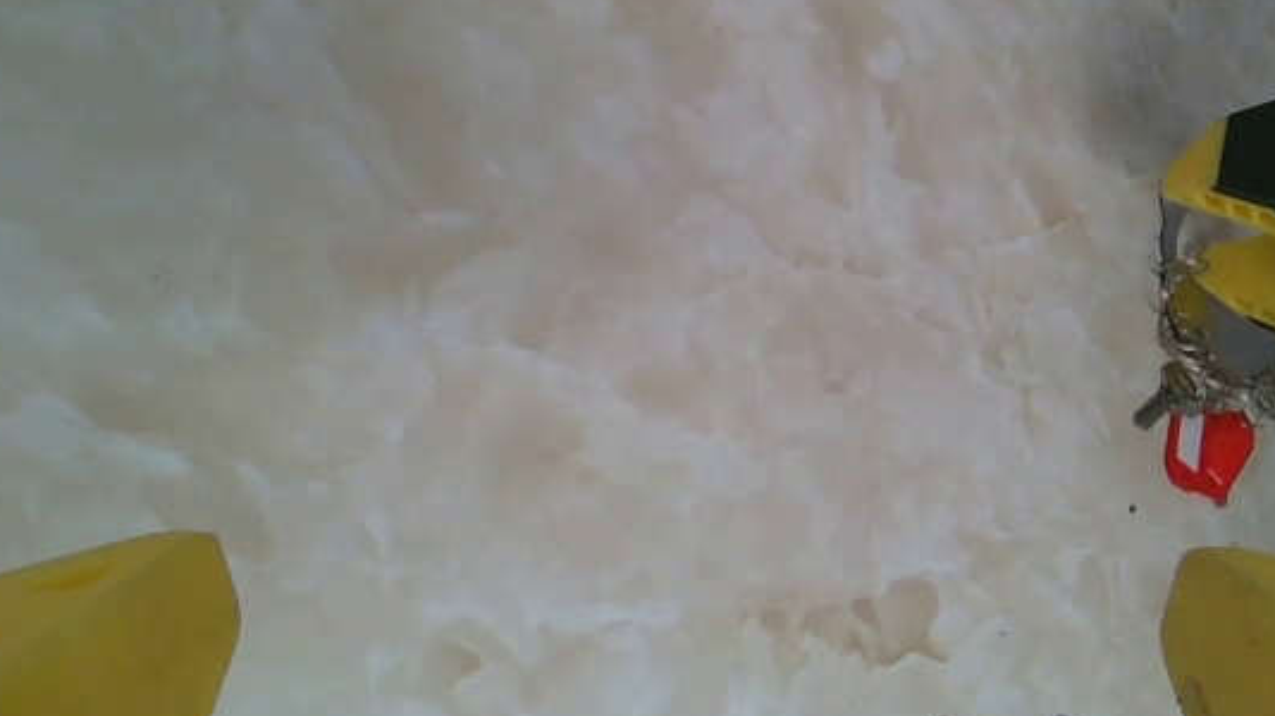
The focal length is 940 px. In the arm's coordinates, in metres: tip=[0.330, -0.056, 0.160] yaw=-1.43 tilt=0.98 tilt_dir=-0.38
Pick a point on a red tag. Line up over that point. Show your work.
Red tag: at (1211, 445)
Going straight down, the gripper lands at: (300, 581)
Gap right in the picture: about 0.394 m
Gap up in the picture: about 0.063 m
Picture right, in the arm's axes = (cos(yaw), sin(yaw)) = (cos(-1.43), sin(-1.43)) = (0.140, -0.990)
Picture up, in the arm's axes = (-sin(yaw), cos(yaw)) = (0.990, 0.140)
Move = gap right * picture right + gap up * picture up = 0.394 * (0.140, -0.990) + 0.063 * (0.990, 0.140) = (0.118, -0.381) m
Goal = tip + move = (0.330, -0.056) + (0.118, -0.381) = (0.448, -0.437) m
Length of the move = sqrt(0.118^2 + (-0.381)^2) = 0.399 m
Lined up before the move (within 0.02 m)? 0.399 >= 0.02, so no
